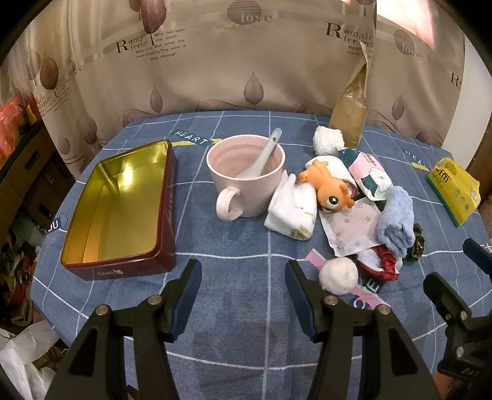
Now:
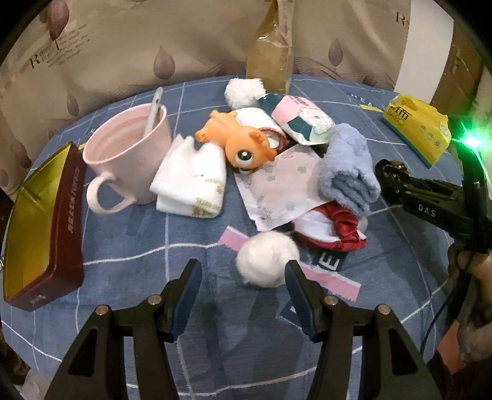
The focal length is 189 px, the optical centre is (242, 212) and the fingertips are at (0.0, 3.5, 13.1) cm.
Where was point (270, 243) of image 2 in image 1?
[344, 265]
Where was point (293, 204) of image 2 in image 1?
[359, 242]
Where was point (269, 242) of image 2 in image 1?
[344, 264]
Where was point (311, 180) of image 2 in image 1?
[372, 228]
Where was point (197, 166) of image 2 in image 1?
[298, 199]
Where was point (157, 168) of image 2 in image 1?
[272, 195]
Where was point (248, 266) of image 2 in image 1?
[328, 278]
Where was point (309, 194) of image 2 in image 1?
[369, 237]
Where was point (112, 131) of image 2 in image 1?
[226, 150]
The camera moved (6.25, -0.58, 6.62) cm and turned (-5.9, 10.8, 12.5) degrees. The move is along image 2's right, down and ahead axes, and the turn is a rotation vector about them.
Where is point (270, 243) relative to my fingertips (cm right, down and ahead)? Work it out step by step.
In image 1: (344, 265)
Lens distortion: too large to triangulate
Estimated depth ≈ 13.0 cm
Right of the camera = (x − centre x) × depth ÷ focal length = (270 − 242) × 13.0 ÷ 189 = 1.9 cm
Down from the camera = (y − centre y) × depth ÷ focal length = (243 − 212) × 13.0 ÷ 189 = 2.1 cm
Offset = (right, down, depth) − fingertips = (1.9, 2.1, 13.0) − (0.0, 3.5, 13.1) = (1.9, -1.4, -0.1) cm
If I closed now, would that point be between the fingertips? maybe
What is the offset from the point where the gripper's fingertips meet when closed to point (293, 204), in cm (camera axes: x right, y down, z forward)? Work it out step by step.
In image 1: (359, 242)
Lens distortion: too large to triangulate
Estimated depth ≈ 15.3 cm
Right of the camera = (x − centre x) × depth ÷ focal length = (293 − 242) × 15.3 ÷ 189 = 4.1 cm
Down from the camera = (y − centre y) × depth ÷ focal length = (204 − 212) × 15.3 ÷ 189 = -0.6 cm
Offset = (right, down, depth) − fingertips = (4.1, -0.6, 15.3) − (0.0, 3.5, 13.1) = (4.1, -4.1, 2.2) cm
If I closed now, would that point be between the fingertips? no
